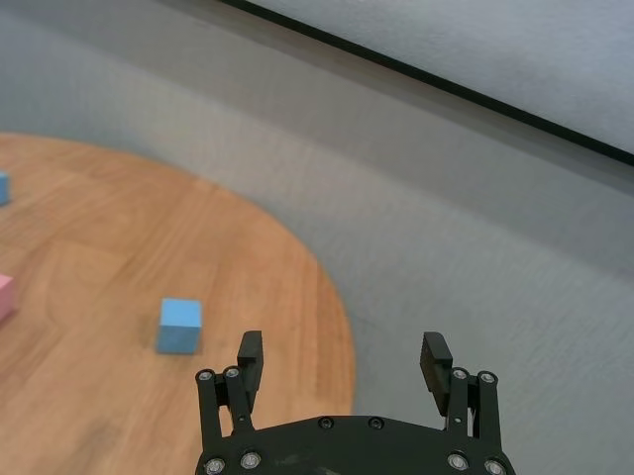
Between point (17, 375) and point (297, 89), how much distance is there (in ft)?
1.376

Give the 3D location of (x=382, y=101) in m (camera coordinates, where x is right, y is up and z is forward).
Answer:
(0.082, 0.173, 0.487)

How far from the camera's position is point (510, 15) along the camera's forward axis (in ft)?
1.316

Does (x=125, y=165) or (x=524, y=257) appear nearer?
(x=524, y=257)

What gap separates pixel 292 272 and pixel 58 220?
25.2 cm

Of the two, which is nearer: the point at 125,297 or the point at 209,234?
the point at 125,297

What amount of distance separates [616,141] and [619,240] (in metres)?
0.130

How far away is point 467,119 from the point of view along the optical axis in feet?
1.536

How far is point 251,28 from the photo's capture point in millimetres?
494

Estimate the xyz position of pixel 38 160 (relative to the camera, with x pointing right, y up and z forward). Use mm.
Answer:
(-347, 98, 481)

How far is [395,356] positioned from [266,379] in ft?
1.201

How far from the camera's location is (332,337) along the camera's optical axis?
38.4 centimetres

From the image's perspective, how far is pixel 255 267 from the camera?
1.448ft

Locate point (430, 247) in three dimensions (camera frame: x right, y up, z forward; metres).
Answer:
(0.158, -0.011, 0.545)

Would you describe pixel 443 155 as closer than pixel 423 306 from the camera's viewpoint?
Yes

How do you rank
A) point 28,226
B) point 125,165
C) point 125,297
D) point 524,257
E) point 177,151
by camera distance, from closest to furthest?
point 125,297, point 28,226, point 524,257, point 125,165, point 177,151

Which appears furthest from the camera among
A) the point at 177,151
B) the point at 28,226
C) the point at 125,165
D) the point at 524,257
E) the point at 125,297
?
the point at 177,151

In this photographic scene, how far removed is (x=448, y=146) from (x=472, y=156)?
0.104 ft

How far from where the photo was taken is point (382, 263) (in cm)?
57.3

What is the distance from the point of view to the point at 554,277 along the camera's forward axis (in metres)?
0.513

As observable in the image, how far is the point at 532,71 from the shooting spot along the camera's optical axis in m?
0.416

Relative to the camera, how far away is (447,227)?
526 millimetres

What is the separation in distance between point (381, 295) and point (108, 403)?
1.358 feet
